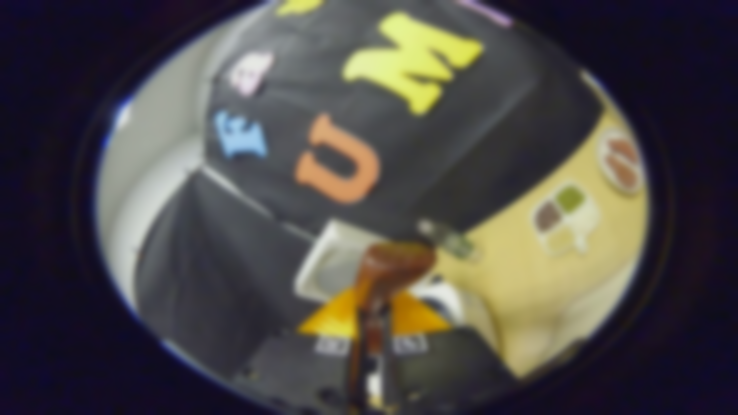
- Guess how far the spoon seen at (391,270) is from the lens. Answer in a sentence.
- The spoon seen at (391,270) sits 6.9 centimeters from the camera.
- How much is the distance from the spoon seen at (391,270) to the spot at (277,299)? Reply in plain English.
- Straight-line distance, the spoon seen at (391,270) to the spot at (277,299): 110.3 centimeters.
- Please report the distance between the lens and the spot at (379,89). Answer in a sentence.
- Along the camera's viewing axis, the spot at (379,89) is 39.6 centimeters out.
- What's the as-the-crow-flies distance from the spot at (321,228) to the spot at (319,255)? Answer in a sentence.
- The distance from the spot at (321,228) to the spot at (319,255) is 46.2 centimeters.
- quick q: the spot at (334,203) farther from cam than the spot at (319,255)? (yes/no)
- Yes.
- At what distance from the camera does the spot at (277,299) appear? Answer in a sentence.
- The photo places the spot at (277,299) at a depth of 85.9 centimeters.
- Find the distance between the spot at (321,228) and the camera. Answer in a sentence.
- Measured from the camera, the spot at (321,228) is 70.7 centimeters away.
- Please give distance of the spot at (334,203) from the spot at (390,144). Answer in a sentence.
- The spot at (334,203) and the spot at (390,144) sit about 30.4 centimeters from each other.
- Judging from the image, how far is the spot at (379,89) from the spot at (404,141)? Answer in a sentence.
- The Euclidean distance from the spot at (379,89) to the spot at (404,141) measures 18.6 centimeters.
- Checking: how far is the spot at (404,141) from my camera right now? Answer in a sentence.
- The spot at (404,141) lies at roughly 47.6 centimeters from the camera.
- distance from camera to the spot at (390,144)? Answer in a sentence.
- The range from the camera to the spot at (390,144) is 49.5 centimeters.
